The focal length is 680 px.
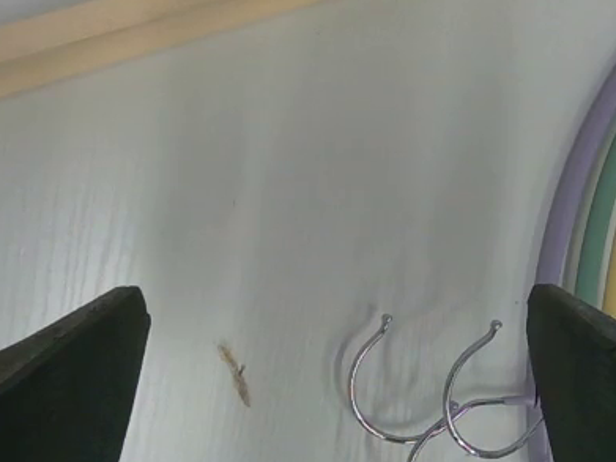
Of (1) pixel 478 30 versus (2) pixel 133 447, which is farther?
(1) pixel 478 30

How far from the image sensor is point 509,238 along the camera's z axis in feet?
1.029

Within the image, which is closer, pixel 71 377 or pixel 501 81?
pixel 71 377

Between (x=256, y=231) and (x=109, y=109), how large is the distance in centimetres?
7.9

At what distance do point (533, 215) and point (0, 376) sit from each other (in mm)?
266

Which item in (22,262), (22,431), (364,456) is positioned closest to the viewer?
(22,431)

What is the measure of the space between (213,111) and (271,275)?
75 mm

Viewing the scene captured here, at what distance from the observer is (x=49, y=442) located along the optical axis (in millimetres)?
103

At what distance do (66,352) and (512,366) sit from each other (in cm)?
25.0

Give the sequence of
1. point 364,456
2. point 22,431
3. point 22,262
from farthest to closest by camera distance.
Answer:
point 364,456 > point 22,262 > point 22,431

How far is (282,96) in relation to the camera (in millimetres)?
297

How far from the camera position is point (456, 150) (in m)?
0.309

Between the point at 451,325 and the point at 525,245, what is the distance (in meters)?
0.052

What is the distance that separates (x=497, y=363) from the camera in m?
0.313

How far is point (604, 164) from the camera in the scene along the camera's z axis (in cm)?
30.4

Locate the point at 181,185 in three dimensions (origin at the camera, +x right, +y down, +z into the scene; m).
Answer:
(-0.053, -0.020, 0.291)

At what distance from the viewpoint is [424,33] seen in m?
0.306

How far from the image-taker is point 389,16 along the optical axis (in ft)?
0.995

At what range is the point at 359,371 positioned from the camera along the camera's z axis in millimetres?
304

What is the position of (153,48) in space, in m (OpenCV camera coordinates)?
(-0.064, -0.077, 0.287)

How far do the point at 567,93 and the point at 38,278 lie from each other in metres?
0.251

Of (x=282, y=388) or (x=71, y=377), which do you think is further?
(x=282, y=388)

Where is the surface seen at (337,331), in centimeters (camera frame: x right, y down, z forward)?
(1.4, 4.4, 30.2)
